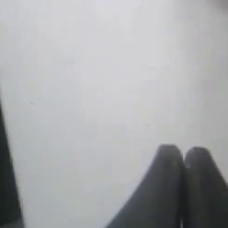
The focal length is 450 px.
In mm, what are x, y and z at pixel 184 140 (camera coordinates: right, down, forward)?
(40, 15, 256)

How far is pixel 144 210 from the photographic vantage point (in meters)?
0.087

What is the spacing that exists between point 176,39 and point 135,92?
0.126 feet

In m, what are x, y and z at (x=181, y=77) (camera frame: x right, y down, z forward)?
(0.038, -0.021, 0.256)

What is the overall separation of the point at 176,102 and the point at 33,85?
8.2cm

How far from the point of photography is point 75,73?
26.5 cm

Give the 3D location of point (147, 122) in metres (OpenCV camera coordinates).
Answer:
(0.019, 0.005, 0.260)

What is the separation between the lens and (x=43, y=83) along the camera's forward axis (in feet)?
0.881

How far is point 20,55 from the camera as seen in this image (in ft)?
0.887

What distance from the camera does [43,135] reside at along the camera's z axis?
269 mm

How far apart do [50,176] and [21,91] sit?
0.166 ft

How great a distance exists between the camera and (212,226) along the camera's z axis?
0.081m

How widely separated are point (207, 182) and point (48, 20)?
7.58 inches

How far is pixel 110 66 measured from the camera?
0.860 ft

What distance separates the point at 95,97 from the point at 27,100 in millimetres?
39

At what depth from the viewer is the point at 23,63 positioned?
270mm

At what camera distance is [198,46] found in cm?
25.3

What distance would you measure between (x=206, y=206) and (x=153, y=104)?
172 millimetres
